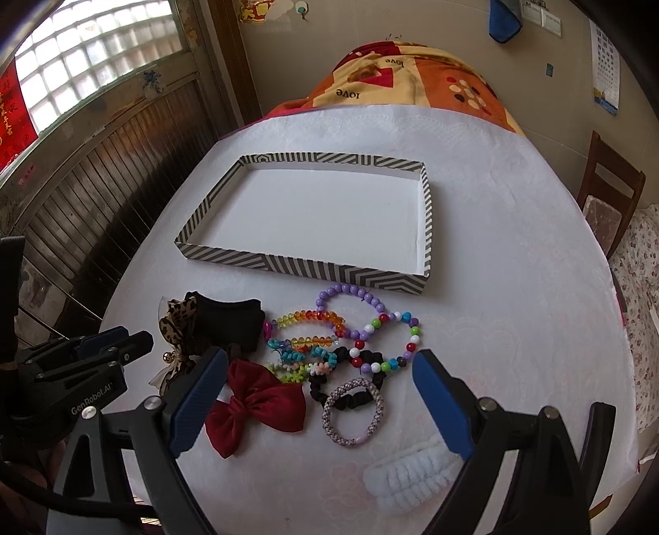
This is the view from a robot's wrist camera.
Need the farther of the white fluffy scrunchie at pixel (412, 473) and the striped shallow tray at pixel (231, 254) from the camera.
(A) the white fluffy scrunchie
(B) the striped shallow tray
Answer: B
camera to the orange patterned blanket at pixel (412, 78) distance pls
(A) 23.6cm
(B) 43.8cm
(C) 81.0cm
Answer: B
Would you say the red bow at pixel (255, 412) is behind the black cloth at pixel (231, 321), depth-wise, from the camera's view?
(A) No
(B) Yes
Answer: A
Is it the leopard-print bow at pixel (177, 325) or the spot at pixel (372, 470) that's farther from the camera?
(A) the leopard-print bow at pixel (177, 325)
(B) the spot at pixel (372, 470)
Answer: A
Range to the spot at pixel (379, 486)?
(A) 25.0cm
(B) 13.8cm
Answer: B
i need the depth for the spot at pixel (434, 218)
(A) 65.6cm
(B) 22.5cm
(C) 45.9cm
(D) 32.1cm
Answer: D
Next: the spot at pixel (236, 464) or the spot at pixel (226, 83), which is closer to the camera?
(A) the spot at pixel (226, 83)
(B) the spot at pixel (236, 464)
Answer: B
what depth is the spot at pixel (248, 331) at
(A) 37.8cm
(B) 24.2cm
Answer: B
